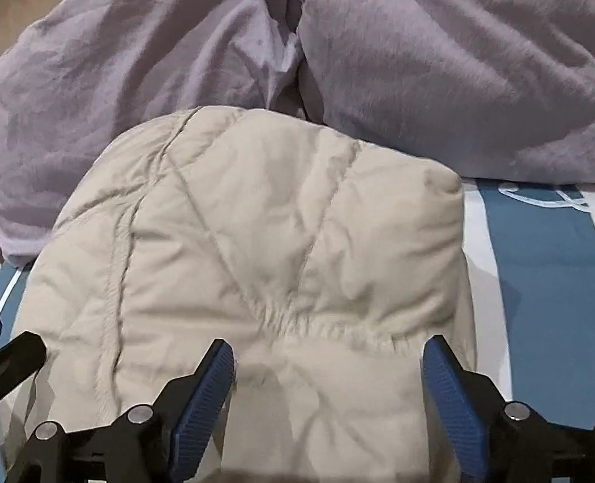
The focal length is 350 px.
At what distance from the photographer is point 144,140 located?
207mm

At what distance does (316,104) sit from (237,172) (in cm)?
18.5

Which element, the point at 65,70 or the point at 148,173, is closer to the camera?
the point at 148,173

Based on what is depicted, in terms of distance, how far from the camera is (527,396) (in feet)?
0.535

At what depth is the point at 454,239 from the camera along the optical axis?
126 mm

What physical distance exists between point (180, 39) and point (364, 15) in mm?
180

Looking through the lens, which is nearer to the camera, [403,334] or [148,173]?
[403,334]

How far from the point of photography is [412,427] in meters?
0.096

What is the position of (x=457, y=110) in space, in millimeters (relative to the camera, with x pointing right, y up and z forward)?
(122, 104, 238)

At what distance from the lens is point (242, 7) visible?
281 millimetres

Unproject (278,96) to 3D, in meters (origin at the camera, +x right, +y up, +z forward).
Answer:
(-0.020, 0.137, 0.311)

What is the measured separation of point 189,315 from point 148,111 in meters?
0.263

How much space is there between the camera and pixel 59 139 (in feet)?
1.075

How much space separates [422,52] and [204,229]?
20.0 cm

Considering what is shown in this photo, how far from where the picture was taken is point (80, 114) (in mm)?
312

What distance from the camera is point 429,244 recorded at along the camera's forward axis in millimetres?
123

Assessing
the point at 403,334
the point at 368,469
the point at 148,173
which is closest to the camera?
the point at 368,469

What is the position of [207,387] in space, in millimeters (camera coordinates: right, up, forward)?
(-25, -39, 85)

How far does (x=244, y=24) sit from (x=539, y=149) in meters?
0.292

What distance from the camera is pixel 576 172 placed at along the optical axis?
0.770ft

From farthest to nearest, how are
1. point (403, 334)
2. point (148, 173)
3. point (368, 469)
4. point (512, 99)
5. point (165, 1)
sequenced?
point (165, 1)
point (512, 99)
point (148, 173)
point (403, 334)
point (368, 469)

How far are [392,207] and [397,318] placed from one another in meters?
0.042
